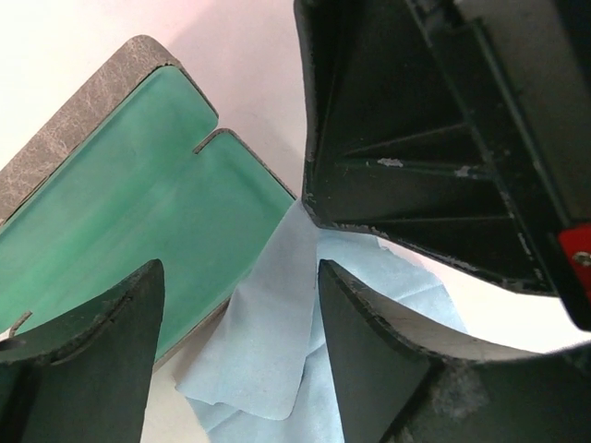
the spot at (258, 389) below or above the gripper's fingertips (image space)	below
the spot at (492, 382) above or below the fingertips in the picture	below
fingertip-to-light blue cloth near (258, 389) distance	0.071 m
